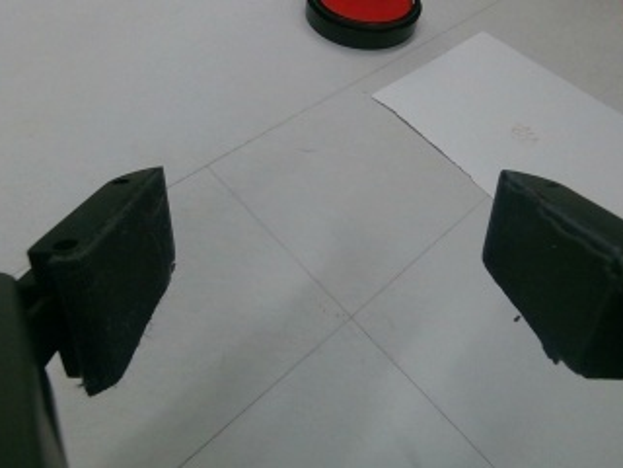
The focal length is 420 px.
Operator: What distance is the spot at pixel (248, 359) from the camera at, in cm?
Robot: I'd estimate 14.1 centimeters.
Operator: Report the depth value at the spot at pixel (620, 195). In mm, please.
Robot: Roughly 199 millimeters from the viewpoint.
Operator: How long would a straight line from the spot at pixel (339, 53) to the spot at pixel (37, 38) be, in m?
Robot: I'd say 0.163 meters.
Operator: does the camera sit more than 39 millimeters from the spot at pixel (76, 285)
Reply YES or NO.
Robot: YES
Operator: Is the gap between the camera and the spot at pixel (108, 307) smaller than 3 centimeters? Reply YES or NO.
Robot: NO
